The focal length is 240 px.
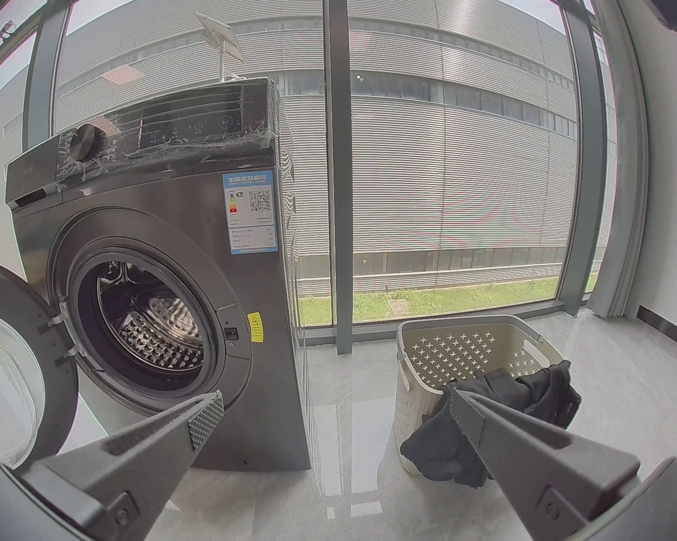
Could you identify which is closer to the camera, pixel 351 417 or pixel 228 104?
pixel 228 104

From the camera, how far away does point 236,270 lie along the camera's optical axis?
0.335 meters

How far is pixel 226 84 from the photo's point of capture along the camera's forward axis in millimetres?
255

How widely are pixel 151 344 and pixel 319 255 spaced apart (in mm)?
687

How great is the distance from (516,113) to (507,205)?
466 millimetres

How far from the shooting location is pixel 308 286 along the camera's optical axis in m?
1.051

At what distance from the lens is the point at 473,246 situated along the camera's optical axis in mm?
1112

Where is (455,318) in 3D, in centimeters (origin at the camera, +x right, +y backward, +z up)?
(31.8, -62.2, -13.1)

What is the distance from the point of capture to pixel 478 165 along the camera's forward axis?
3.203 ft

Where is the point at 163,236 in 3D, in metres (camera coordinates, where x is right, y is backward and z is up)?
(-0.257, -0.309, 0.051)

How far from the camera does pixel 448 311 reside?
1.222 meters

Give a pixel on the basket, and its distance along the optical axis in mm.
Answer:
[468, 355], 651 mm

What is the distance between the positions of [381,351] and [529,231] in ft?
3.384

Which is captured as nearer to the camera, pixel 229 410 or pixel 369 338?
pixel 229 410

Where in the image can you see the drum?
(149, 325)

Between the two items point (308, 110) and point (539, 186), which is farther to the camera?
point (539, 186)

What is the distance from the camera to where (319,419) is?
2.352 ft

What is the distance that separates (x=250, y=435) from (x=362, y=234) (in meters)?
0.827

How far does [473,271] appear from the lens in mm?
1161
